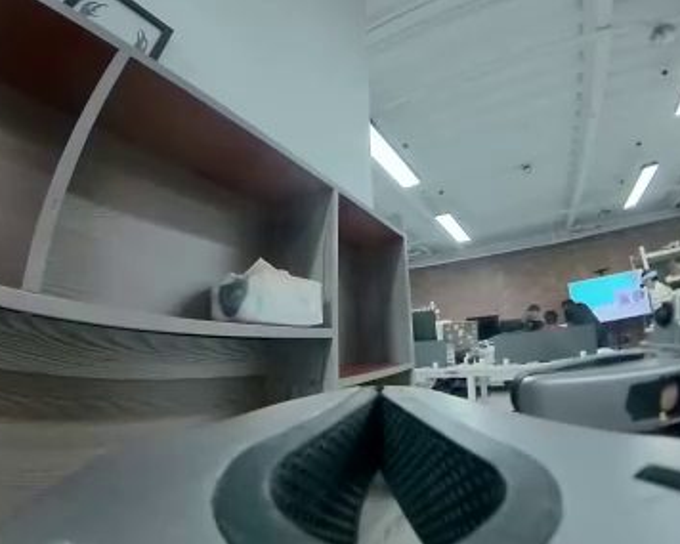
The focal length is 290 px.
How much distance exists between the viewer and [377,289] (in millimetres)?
630

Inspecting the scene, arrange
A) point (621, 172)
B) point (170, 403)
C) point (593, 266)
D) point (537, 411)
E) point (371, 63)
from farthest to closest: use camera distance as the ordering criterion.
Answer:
point (593, 266)
point (621, 172)
point (371, 63)
point (170, 403)
point (537, 411)

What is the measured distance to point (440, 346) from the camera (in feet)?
7.90

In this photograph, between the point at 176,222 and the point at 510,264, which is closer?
the point at 176,222

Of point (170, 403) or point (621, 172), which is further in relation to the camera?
point (621, 172)

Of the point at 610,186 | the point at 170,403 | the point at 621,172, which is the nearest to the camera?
the point at 170,403

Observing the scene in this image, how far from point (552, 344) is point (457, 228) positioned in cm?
246.0

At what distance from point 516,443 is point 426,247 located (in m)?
4.84

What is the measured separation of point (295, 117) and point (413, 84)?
1.88 metres

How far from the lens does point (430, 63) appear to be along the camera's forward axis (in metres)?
1.70

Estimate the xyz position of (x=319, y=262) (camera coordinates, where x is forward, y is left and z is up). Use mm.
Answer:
(401, 28, 13)

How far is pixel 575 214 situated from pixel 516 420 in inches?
197.98

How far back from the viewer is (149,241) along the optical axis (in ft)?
1.04

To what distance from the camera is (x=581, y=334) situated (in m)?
1.76

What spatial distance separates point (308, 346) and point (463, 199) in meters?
3.81

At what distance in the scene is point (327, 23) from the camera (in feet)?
2.40

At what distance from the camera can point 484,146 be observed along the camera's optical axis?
8.308 ft

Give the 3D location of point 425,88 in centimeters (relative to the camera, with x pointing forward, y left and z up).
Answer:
(192.5, -65.3, 145.1)

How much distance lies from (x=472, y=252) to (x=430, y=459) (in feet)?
16.51

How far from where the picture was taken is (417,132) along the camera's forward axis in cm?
245.4

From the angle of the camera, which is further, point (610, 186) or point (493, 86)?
point (610, 186)

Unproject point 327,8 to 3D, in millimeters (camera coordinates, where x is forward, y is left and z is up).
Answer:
(747, 66, 892)

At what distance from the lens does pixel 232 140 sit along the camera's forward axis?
0.990 ft
